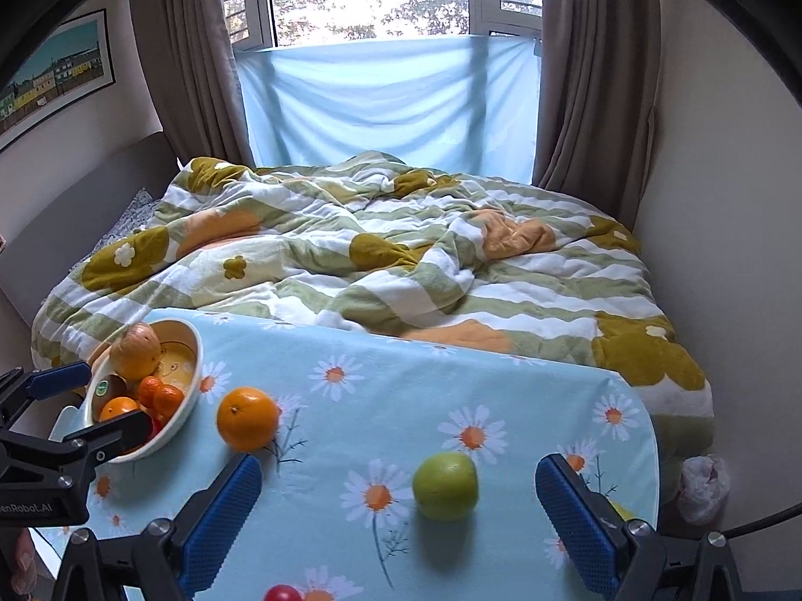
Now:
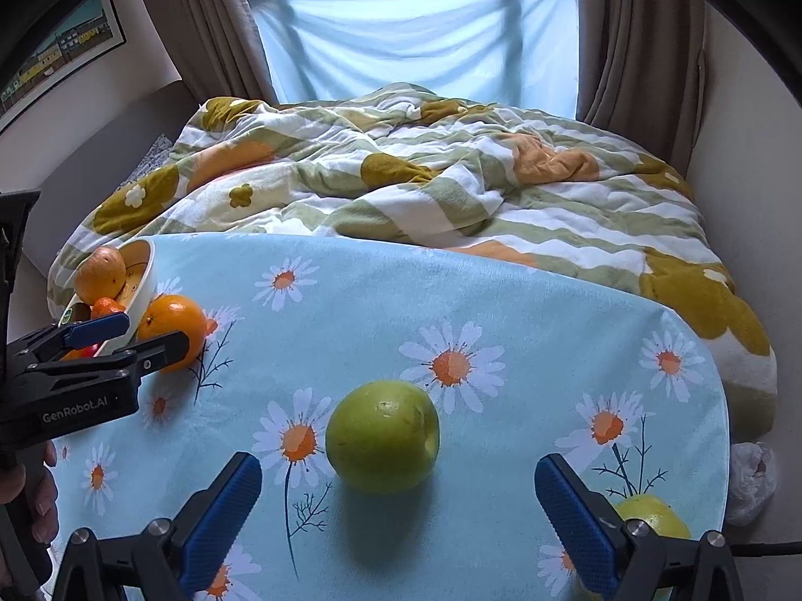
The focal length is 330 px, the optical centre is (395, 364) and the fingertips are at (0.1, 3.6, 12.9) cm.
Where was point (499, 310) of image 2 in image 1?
[499, 395]
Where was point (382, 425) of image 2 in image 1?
[457, 479]
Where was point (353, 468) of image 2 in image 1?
[439, 506]
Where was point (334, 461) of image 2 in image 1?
[414, 506]
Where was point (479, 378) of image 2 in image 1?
[491, 442]
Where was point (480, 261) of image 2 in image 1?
[480, 356]
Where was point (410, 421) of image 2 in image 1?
[470, 475]
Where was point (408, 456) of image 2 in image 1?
[469, 497]
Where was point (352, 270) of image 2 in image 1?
[391, 368]
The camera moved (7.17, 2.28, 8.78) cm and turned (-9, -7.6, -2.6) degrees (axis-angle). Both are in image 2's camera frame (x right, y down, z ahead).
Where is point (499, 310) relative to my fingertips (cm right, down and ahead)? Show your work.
Same point in image 1: (499, 395)
Lens distortion: small
Corrected for the turn = (499, 395) rotated by (9, 7.6, 2.6) degrees = (549, 349)
Shift in x = 549 - 499 = 50 px
Pixels from centre = 549 - 395 = 154 px
Depth = (focal length * move right - pixels from centre * move ahead) / shift = (330 * 7.17 - 154 * 8.78) / 50 = (2366.1 - 1352.12) / 50 = 1013.98 / 50 = 20.3 cm
Right of the camera: about 6.7 cm
Down from the camera: about -3.5 cm
Offset = (right, down, depth) - fingertips = (6.7, -3.5, 20.3) - (0.1, 3.6, 12.9) = (6.6, -7.1, 7.4) cm
Would the fingertips close on that exact spot? no
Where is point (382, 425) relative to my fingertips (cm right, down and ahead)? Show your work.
Same point in image 1: (457, 479)
Lens distortion: small
Corrected for the turn = (457, 479) rotated by (9, 7.6, 2.6) degrees = (496, 430)
Shift in x = 496 - 382 = 114 px
Pixels from centre = 496 - 395 = 101 px
Depth = (focal length * move right - pixels from centre * move ahead) / shift = (330 * 7.17 - 101 * 8.78) / 114 = (2366.1 - 886.78) / 114 = 1479.32 / 114 = 13.0 cm
Right of the camera = (x - centre x) * depth / focal length = (382 - 395) * 13.0 / 330 = -0.5 cm
Down from the camera = (y - centre y) * depth / focal length = (425 - 364) * 13.0 / 330 = 2.4 cm
Offset = (right, down, depth) - fingertips = (-0.5, 2.4, 13.0) - (0.1, 3.6, 12.9) = (-0.6, -1.2, 0.1) cm
Would the fingertips close on that exact spot? maybe
